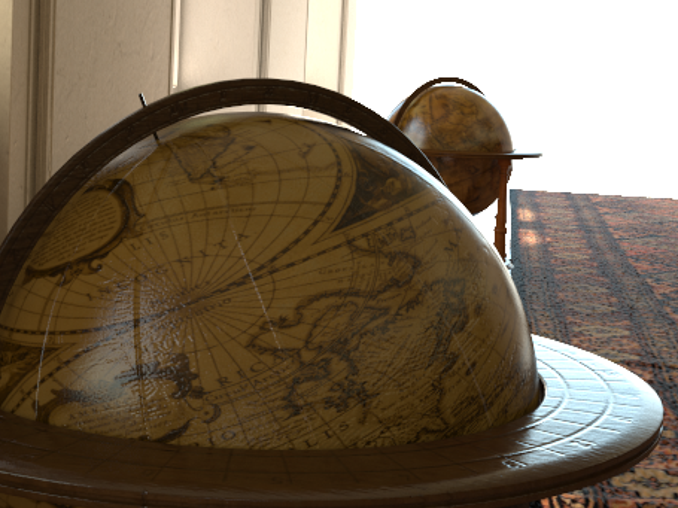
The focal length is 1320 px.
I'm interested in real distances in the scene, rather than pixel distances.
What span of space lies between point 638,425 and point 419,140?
650cm

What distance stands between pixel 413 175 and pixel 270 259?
34 cm

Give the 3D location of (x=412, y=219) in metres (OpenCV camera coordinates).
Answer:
(0.10, -0.05, 1.86)

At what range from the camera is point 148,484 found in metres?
1.52

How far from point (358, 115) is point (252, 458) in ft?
2.41

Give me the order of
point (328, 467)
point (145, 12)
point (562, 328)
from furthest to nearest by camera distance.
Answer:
point (145, 12), point (562, 328), point (328, 467)

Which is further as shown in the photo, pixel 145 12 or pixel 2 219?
pixel 145 12

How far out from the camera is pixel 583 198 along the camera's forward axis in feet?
52.5

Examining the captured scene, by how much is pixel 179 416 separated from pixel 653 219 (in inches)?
505

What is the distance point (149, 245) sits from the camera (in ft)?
5.78

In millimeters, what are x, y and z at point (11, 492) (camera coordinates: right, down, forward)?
(-380, 276, 1542)

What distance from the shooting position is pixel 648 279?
977 cm

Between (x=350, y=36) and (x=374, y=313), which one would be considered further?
(x=350, y=36)

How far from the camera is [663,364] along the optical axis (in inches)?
268

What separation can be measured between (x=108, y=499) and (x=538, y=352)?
103 cm

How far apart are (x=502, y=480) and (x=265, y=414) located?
31 cm

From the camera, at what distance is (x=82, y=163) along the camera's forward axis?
1.87m

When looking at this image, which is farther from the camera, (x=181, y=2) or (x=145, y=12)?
(x=181, y=2)

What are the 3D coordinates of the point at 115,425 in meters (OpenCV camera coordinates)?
(-0.29, 0.22, 1.70)

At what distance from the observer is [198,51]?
52.2 ft

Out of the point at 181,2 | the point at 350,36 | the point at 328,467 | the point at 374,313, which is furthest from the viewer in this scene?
the point at 350,36

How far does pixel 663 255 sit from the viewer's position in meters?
11.1

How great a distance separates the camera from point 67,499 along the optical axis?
1519 mm
